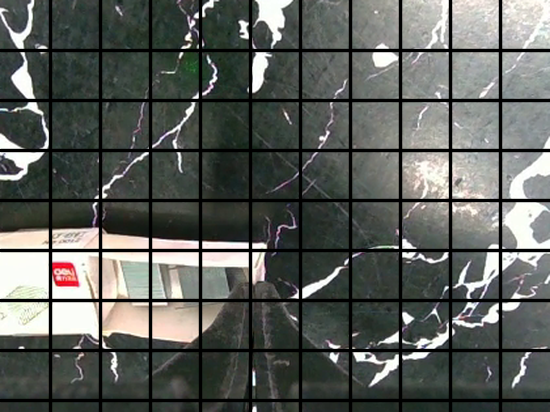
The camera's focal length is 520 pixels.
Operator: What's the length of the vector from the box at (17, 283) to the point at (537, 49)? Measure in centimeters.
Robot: 16 cm.
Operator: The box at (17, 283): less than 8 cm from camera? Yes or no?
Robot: No.
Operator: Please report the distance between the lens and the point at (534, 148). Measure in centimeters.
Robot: 14 cm.
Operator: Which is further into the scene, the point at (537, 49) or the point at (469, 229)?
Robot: The point at (469, 229).
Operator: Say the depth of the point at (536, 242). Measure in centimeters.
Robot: 15 cm.
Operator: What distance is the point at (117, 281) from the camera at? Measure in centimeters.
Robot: 16 cm.
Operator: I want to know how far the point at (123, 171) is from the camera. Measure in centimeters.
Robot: 15 cm.
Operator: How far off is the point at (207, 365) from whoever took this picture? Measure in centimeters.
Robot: 9 cm.
